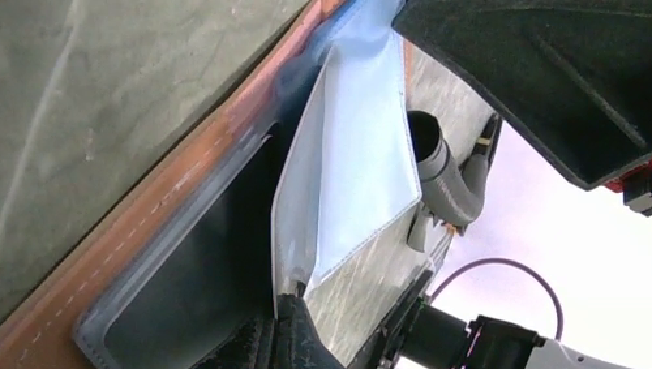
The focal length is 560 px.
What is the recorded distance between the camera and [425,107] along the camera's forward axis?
29.7 centimetres

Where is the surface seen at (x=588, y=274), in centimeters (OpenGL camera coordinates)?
(36.9, -12.8, -79.4)

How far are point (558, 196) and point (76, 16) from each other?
80.4 cm

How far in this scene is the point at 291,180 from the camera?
0.478ft

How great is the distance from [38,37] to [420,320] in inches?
21.85

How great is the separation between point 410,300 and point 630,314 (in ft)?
1.295

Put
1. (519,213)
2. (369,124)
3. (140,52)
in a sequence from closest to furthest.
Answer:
1. (140,52)
2. (369,124)
3. (519,213)

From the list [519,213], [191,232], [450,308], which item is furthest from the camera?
[450,308]

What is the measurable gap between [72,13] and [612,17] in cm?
12.9

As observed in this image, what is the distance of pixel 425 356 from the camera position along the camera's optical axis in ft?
1.879

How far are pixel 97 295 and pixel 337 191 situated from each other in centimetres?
9.4

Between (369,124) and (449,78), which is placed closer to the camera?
(369,124)

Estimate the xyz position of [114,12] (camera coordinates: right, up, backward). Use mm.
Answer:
(-29, 23, -78)

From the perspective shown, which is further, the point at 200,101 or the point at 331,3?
the point at 331,3

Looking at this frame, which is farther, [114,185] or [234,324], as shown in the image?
[234,324]

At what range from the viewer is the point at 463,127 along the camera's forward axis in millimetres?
473

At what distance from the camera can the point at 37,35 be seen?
6.8 centimetres

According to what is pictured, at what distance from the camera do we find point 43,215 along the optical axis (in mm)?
78

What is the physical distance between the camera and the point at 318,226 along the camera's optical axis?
0.170 m

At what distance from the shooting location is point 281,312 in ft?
0.405

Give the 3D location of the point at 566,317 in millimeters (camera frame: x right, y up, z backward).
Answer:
(350, -194, -815)

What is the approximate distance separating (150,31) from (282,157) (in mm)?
59

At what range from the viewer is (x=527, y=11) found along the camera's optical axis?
15.3 cm
